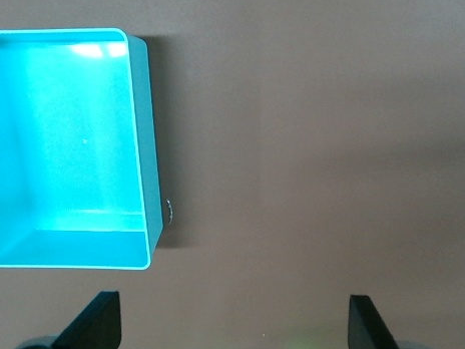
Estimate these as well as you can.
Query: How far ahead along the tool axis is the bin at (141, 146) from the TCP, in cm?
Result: 38.1
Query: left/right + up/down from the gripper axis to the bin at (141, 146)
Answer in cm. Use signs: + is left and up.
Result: [15.4, 6.1]
